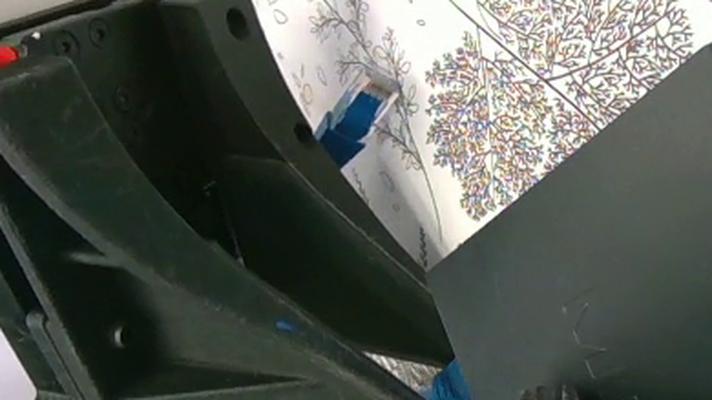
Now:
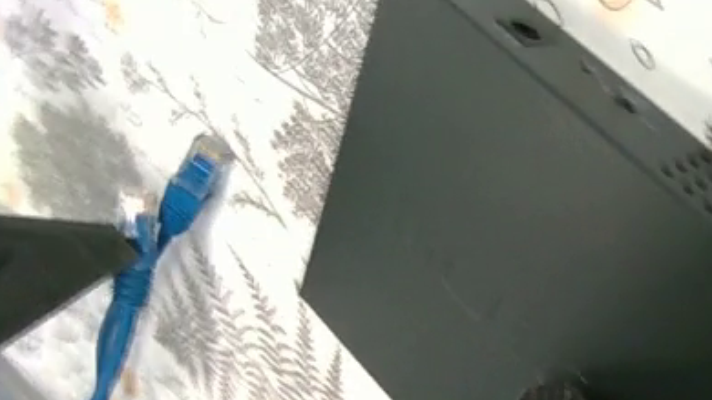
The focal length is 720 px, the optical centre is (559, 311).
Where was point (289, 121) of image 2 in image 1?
[453, 53]
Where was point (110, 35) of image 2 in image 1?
out of view
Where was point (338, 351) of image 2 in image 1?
hidden
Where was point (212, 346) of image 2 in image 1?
hidden
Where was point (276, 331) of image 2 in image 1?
hidden
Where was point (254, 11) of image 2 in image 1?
out of view
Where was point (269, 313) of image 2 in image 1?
hidden
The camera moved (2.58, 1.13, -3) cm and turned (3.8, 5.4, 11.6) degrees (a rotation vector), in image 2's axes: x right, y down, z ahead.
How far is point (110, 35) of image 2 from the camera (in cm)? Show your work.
Match in image 1: out of view, so can't triangulate
Estimated depth ≈ 28.0 cm
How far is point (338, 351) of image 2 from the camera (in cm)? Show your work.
Match in image 1: hidden, so can't triangulate
Estimated depth ≈ 24.8 cm
